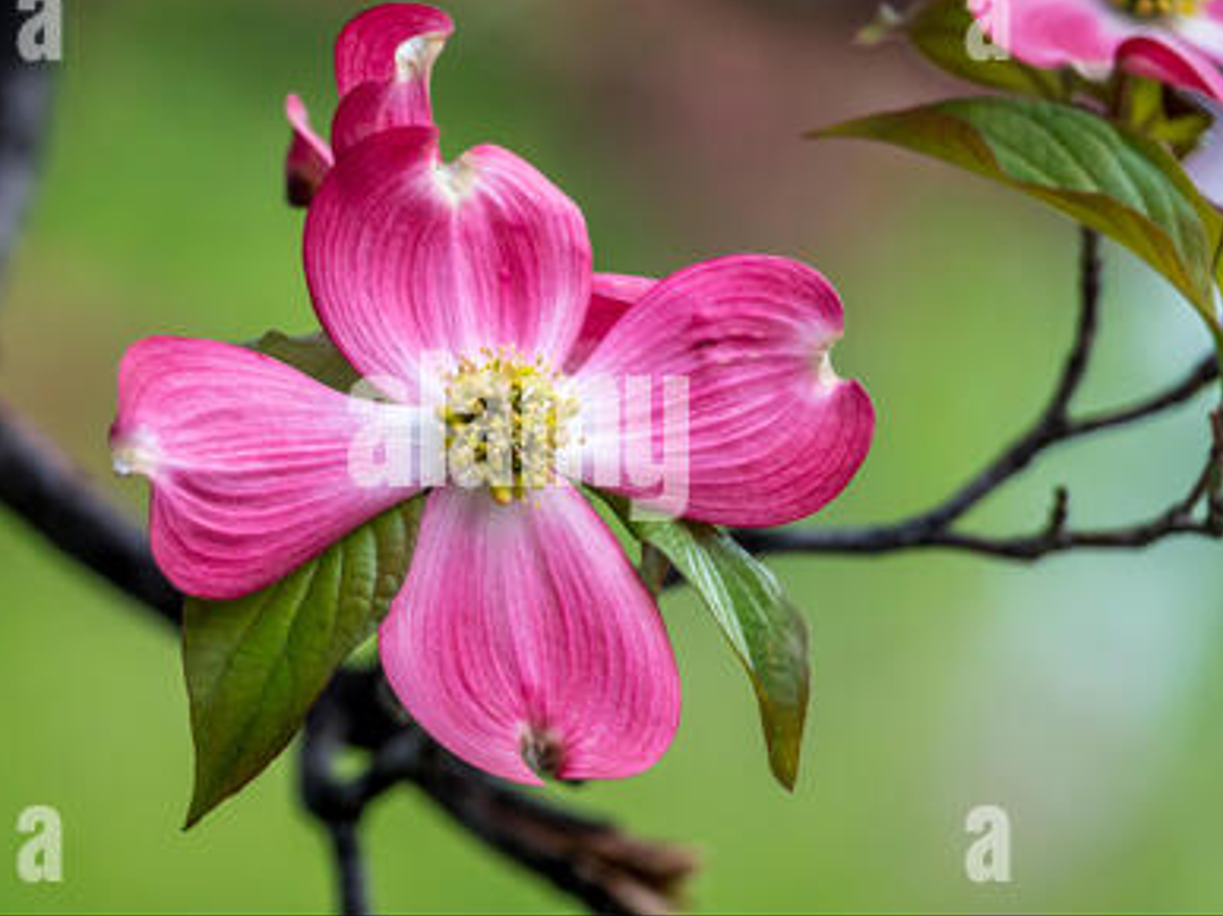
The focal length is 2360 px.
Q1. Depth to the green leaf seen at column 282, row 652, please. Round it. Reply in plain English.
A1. The green leaf seen at column 282, row 652 sits about 9 inches away.

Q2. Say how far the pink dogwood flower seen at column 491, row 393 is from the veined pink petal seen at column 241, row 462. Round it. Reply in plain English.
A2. I get 1 inch.

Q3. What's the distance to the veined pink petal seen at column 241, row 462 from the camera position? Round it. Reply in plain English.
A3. Maybe 9 inches.

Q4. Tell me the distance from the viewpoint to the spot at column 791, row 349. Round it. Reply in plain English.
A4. The camera is 9 inches from the spot at column 791, row 349.

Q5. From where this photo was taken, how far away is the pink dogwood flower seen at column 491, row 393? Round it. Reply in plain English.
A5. About 9 inches from the camera.

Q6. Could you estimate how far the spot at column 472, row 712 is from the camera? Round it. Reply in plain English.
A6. Somewhere near 9 inches.

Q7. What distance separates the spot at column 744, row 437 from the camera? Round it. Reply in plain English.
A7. About 9 inches.

